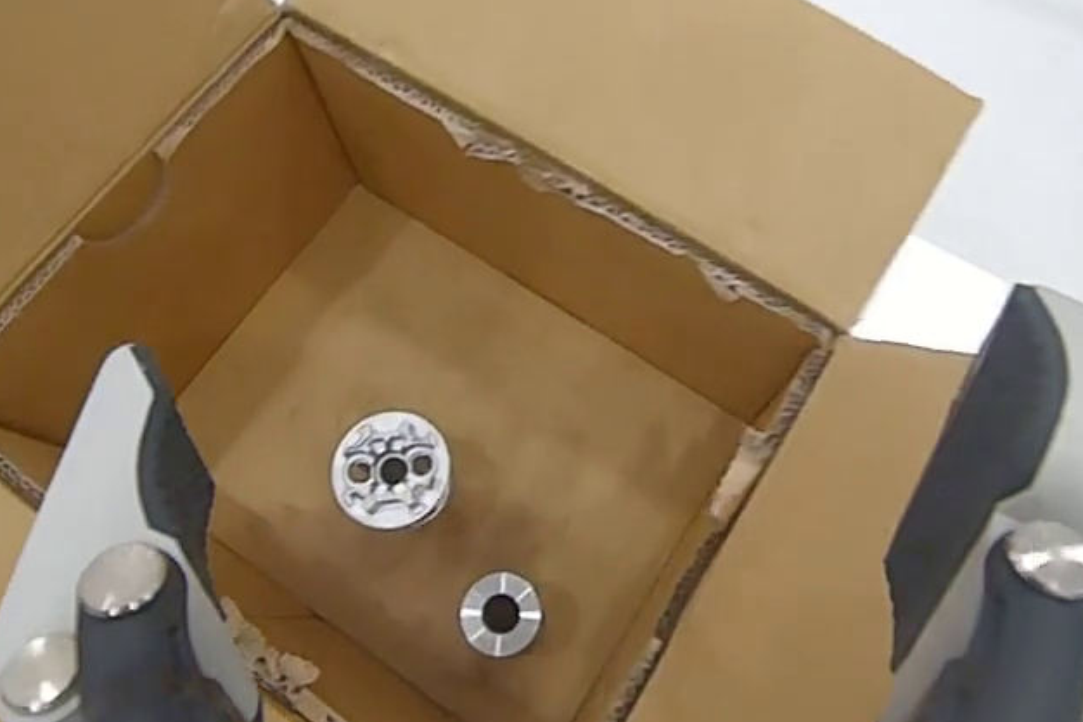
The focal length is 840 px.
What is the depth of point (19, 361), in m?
0.361
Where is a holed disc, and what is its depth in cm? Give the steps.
Location: (384, 475)
Endpoints: (331, 470), (450, 470)
Apparent size = 450 - 331 = 119 px
True size: about 5.8 cm
Depth = focal length * true size / apparent size = 840 * 5.8 / 119 = 40.9 cm
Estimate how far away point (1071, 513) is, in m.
0.077
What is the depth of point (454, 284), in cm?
50.9
